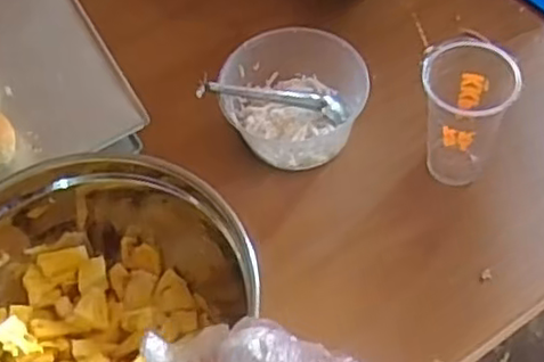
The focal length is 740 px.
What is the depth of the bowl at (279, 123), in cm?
88.7
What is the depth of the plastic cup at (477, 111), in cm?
80.9
